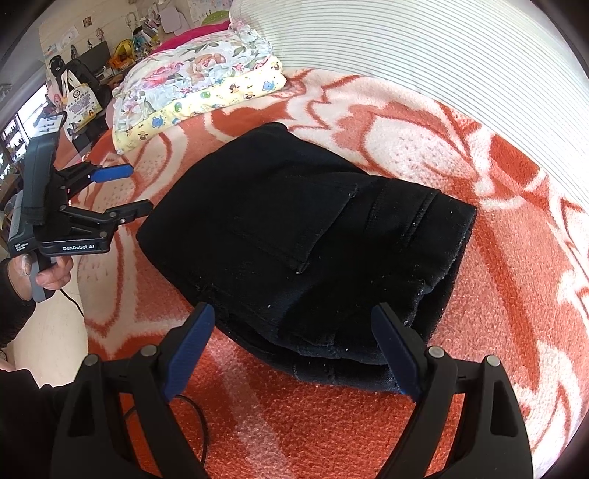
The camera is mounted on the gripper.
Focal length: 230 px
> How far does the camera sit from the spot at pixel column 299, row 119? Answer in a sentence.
In this image, the depth of the spot at pixel column 299, row 119 is roughly 41 centimetres.
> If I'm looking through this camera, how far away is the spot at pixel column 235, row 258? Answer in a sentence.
The spot at pixel column 235, row 258 has a depth from the camera of 19 centimetres.
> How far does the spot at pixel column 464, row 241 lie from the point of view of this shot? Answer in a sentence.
Relative to the camera, the spot at pixel column 464, row 241 sits at a depth of 15 centimetres.
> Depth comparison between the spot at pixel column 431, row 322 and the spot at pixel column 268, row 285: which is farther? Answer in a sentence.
Out of the spot at pixel column 431, row 322 and the spot at pixel column 268, row 285, the one further from the camera is the spot at pixel column 268, row 285.
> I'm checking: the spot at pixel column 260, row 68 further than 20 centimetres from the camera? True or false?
True.
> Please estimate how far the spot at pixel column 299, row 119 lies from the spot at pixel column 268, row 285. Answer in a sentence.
The distance from the spot at pixel column 299, row 119 to the spot at pixel column 268, row 285 is 37 centimetres.
